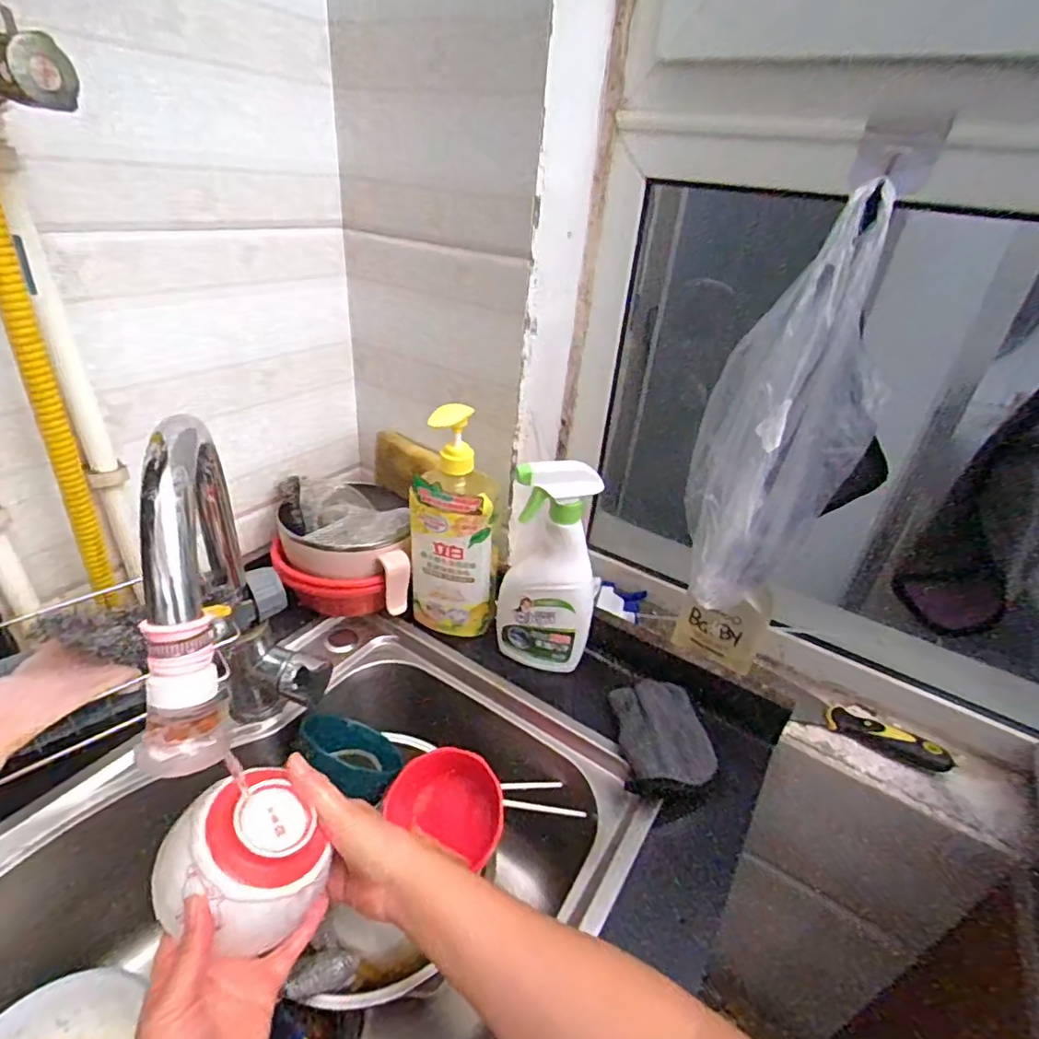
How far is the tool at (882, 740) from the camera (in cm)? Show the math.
Edge pixels: (825, 713), (953, 768)
Actual size across the line of sight ≈ 14.4 cm
Apparent size = √((953 − 825)² + (768 − 713)²) = 139 px
Focal length ≈ 560 px
Distance from the camera = focal length × actual size ÷ apparent size = 560 × 14.4 ÷ 139 = 58.0 cm
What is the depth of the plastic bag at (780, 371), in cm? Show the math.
Edge pixels: (886, 178), (705, 608)
Actual size across the line of sight ≈ 41.7 cm
Apparent size = √((886 − 705)² + (608 − 178)²) = 467 px
Distance from the camera = focal length × actual size ÷ apparent size = 560 × 41.7 ÷ 467 = 50.0 cm
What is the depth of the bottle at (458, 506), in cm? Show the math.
Edge pixels: (449, 402), (458, 637)
Actual size across the line of sight ≈ 25.8 cm
Apparent size = √((458 − 449)² + (637 − 402)²) = 235 px
Distance from the camera = focal length × actual size ÷ apparent size = 560 × 25.8 ÷ 235 = 61.5 cm
